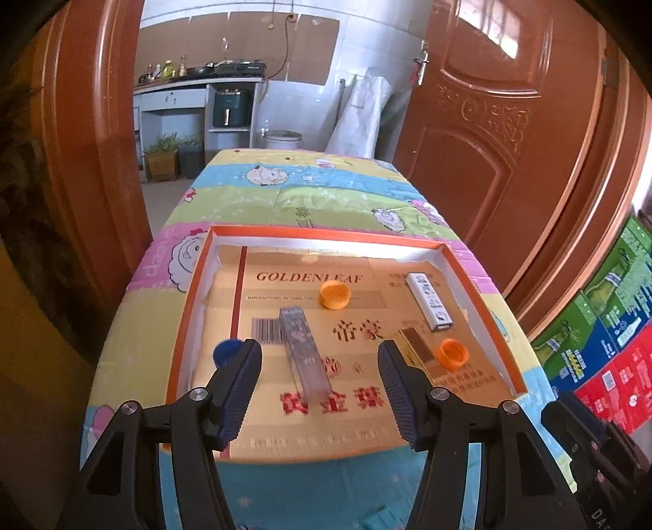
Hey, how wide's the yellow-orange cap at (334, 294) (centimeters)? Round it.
About 3 centimeters.

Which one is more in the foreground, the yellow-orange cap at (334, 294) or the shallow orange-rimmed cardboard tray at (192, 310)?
Looks like the shallow orange-rimmed cardboard tray.

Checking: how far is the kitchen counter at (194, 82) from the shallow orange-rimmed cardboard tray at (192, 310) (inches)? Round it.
I get 66 inches.

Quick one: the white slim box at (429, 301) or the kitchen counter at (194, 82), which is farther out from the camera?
The kitchen counter is further.

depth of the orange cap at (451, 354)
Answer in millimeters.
The camera is 209 millimeters from the orange cap at (451, 354).

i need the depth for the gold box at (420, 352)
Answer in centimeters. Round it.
Its depth is about 19 centimeters.

